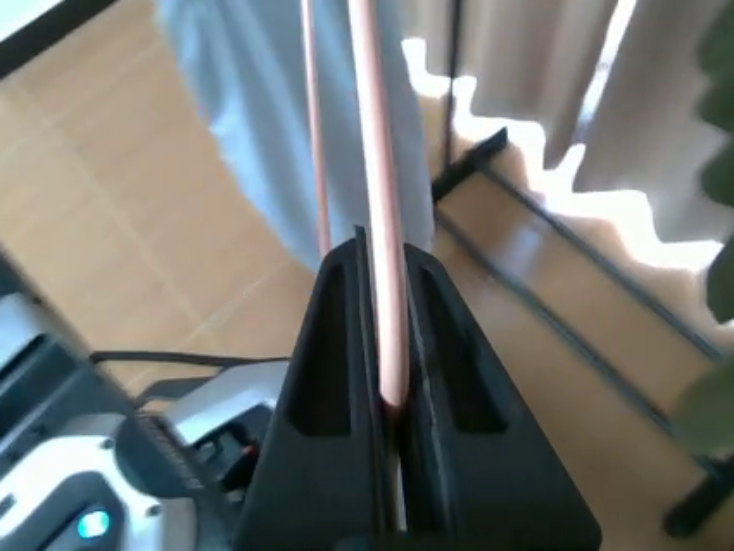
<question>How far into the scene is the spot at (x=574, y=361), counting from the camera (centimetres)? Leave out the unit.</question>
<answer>100.1</answer>
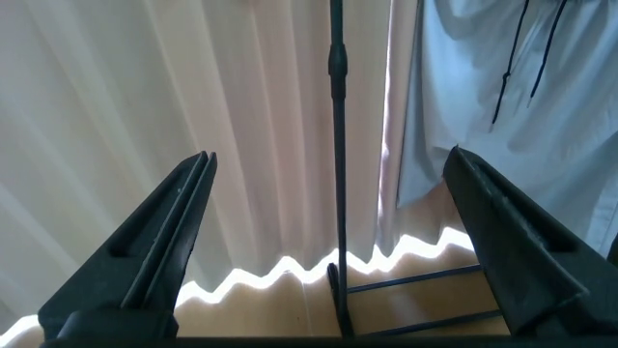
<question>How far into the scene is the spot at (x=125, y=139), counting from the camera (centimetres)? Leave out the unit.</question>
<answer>75.7</answer>
